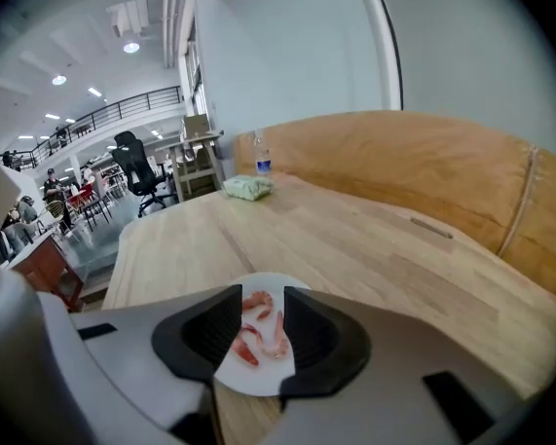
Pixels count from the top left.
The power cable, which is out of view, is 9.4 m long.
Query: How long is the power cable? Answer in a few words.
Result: 9.4 m long
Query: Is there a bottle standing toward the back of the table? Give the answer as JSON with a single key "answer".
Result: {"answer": "yes"}
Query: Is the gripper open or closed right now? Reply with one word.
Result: Open
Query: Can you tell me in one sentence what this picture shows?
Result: A robot gripper with black fingertips is over a wooden tabletop with a white plate of pinkish shrimp-like pieces, with a bottle and a soft pack farther back and a large indoor space with chairs in the background.
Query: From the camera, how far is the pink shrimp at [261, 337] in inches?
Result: 6.0
